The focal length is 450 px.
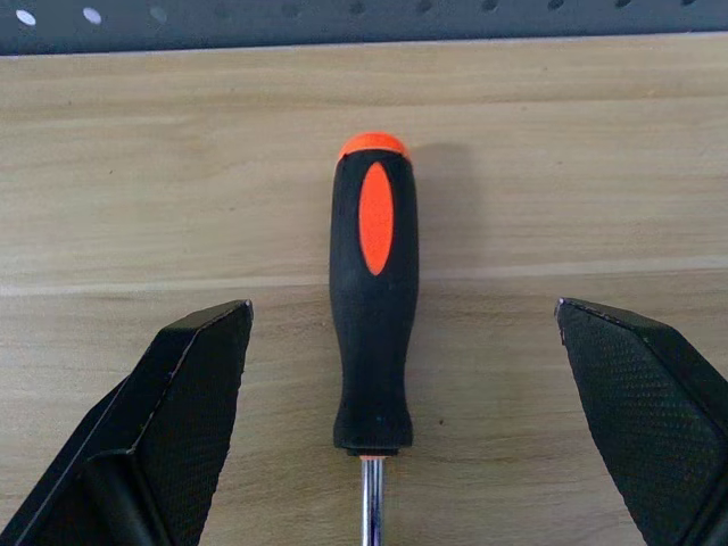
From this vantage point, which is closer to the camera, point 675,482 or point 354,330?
point 675,482

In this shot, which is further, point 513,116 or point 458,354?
point 513,116

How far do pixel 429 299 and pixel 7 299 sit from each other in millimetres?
129

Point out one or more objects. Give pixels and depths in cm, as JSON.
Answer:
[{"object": "thin screwdriver", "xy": [373, 307], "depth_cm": 11.5}]

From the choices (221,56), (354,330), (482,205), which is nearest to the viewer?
(354,330)

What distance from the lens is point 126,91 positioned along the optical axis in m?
0.171

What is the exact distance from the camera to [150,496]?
60mm

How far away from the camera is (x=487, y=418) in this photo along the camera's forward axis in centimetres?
12.0

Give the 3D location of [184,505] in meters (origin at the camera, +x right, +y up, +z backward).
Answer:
(-0.027, -0.036, -0.068)

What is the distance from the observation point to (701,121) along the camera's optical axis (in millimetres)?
161

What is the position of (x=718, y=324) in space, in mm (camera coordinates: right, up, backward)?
(105, -15, -131)

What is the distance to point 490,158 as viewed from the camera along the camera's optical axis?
155 millimetres

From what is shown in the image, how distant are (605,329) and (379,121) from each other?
10.9 cm

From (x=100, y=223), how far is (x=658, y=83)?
0.209 metres

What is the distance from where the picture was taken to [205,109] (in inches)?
6.53

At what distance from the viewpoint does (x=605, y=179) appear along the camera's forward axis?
0.497 ft

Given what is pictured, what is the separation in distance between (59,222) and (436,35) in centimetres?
16.0

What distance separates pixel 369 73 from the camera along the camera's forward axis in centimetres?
17.2
